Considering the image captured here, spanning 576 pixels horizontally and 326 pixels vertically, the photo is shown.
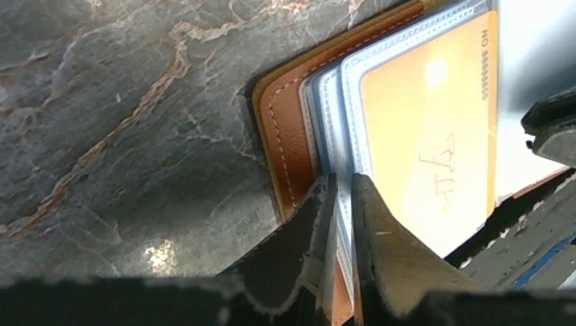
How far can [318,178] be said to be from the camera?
141mm

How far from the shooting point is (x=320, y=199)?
0.12 metres

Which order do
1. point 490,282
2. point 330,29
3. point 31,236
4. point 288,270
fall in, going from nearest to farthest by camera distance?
1. point 288,270
2. point 31,236
3. point 330,29
4. point 490,282

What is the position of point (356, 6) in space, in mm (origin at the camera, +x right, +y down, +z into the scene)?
(18, -41, 132)

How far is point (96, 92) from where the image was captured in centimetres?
10.3

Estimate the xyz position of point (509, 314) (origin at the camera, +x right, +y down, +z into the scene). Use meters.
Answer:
(0.014, 0.009, 0.031)

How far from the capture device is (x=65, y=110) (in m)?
0.10

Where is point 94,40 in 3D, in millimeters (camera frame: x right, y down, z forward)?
(-35, -22, 98)

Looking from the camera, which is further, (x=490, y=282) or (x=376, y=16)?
(x=490, y=282)

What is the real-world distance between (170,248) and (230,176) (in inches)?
0.88

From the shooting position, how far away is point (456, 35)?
0.14 meters

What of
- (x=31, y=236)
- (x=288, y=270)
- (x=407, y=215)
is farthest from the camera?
(x=407, y=215)

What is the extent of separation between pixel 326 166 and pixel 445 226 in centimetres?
6.6

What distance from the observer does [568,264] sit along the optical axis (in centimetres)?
36.0

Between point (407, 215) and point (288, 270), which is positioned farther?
point (407, 215)

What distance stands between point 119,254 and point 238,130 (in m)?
0.04

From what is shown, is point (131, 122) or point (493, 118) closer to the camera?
point (131, 122)

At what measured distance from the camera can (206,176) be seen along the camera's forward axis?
12.8 cm

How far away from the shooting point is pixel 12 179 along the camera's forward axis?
10.1cm

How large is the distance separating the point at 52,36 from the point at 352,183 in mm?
75

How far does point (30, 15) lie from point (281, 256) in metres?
0.06

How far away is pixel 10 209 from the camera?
0.340 feet

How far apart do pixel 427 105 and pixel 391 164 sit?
20 mm
